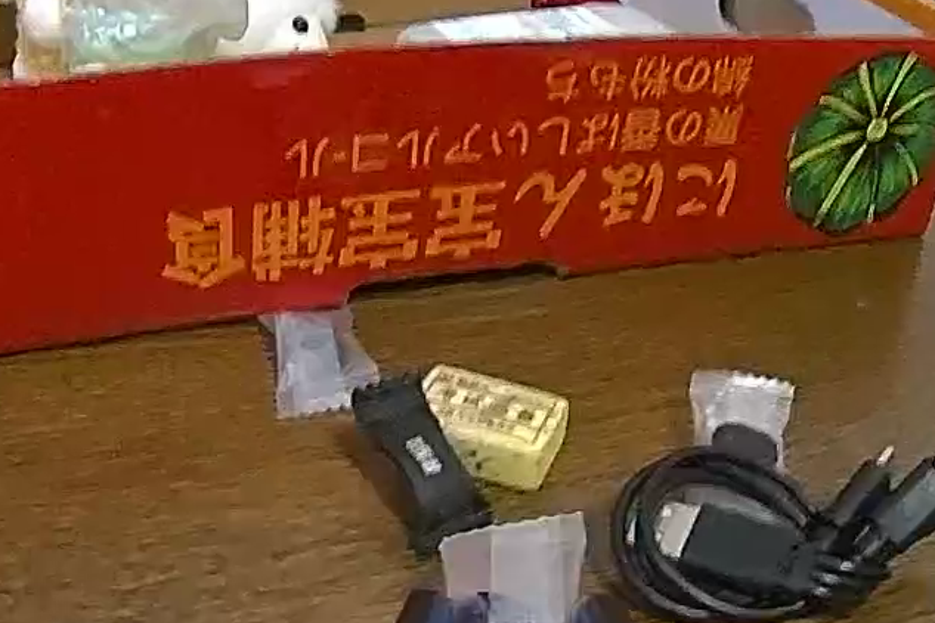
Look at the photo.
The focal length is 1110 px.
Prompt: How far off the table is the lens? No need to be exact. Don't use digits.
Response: sixteen centimetres

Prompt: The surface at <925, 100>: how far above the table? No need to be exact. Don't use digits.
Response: five centimetres

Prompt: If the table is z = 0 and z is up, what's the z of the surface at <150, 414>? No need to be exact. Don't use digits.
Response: zero centimetres

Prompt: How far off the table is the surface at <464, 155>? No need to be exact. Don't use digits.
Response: four centimetres

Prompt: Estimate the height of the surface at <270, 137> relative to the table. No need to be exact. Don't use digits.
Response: five centimetres

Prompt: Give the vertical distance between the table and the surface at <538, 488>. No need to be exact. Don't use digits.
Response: zero centimetres

